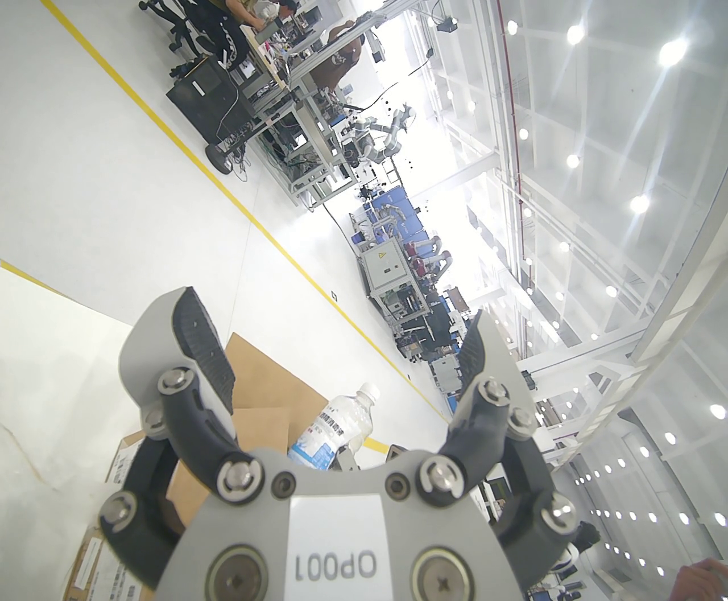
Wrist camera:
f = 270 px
### Is the camera more than 5 ft away from the spot at pixel (317, 141)? (yes/no)
yes

### How far is the spot at pixel (367, 337) from me, looking through this camera?
12.7 ft

### closest to cam between the spot at pixel (255, 261) and the spot at pixel (117, 346)?
the spot at pixel (117, 346)

